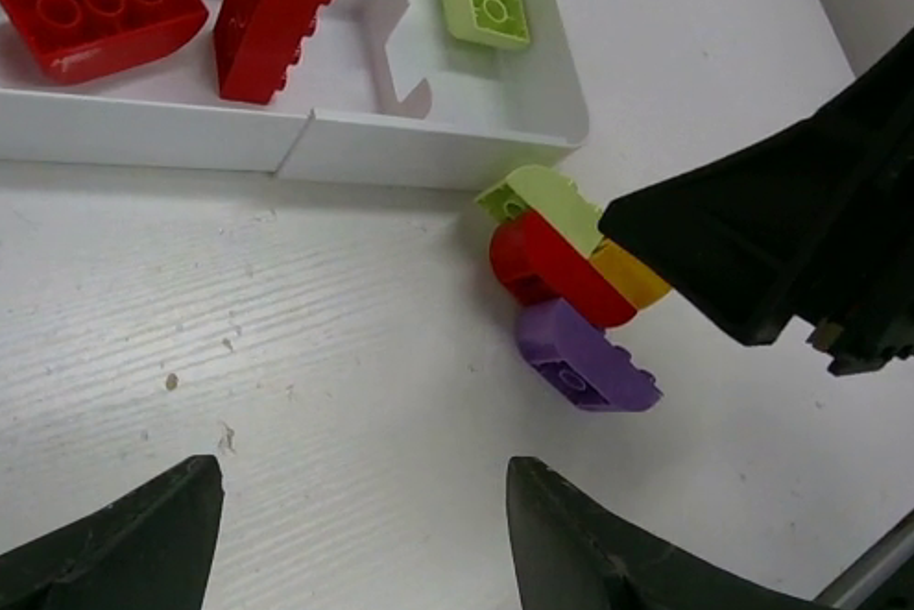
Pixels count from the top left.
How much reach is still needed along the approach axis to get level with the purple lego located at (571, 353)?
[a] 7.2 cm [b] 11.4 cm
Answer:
b
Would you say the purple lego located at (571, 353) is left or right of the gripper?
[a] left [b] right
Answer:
b
